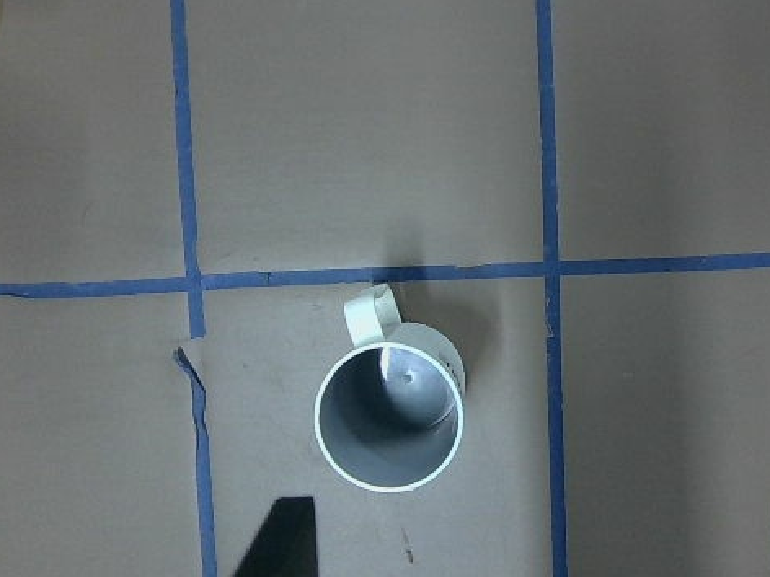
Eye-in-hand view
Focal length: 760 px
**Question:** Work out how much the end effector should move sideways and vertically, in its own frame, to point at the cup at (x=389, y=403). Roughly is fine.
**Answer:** 78 millimetres to the left, 89 millimetres down

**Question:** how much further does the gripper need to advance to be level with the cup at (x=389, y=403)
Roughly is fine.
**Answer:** about 340 millimetres

